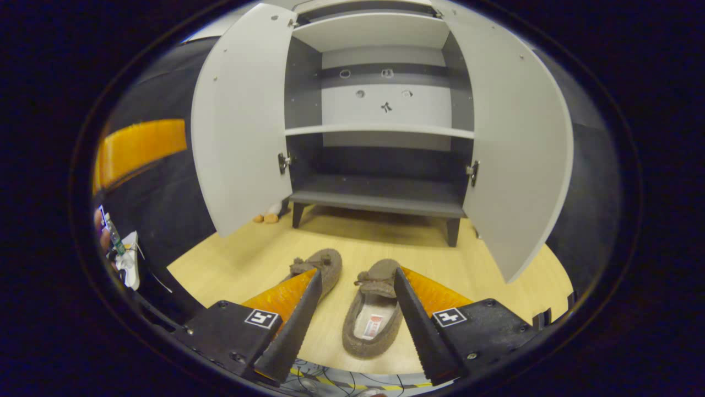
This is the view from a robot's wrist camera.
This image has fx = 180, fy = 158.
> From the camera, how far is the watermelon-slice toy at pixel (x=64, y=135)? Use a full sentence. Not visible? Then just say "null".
null
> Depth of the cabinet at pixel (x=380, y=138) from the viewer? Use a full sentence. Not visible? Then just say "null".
The cabinet at pixel (x=380, y=138) has a depth from the camera of 22.6in.
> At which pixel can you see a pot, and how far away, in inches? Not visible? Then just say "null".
null
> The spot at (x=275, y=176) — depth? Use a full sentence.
The distance from the camera to the spot at (x=275, y=176) is 15.6in.
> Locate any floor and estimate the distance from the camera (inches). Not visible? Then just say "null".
(x=451, y=264), 13.2in
